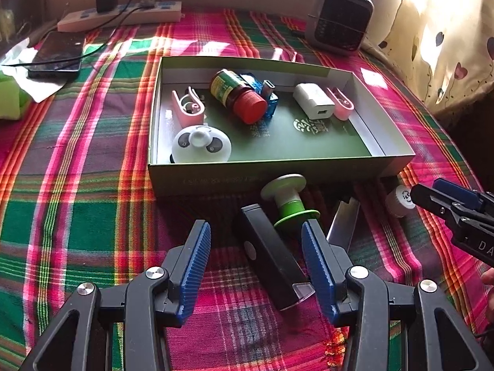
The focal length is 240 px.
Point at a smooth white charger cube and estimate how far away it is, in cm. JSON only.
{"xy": [314, 99], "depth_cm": 24.4}
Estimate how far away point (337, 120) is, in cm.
26.6
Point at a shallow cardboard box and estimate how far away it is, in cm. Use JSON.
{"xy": [373, 171], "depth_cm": 20.7}
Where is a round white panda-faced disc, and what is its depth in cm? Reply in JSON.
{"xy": [201, 145], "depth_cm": 17.1}
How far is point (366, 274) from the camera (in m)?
0.074
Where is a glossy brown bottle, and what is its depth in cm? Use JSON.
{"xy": [239, 92], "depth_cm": 21.1}
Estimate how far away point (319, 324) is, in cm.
12.7
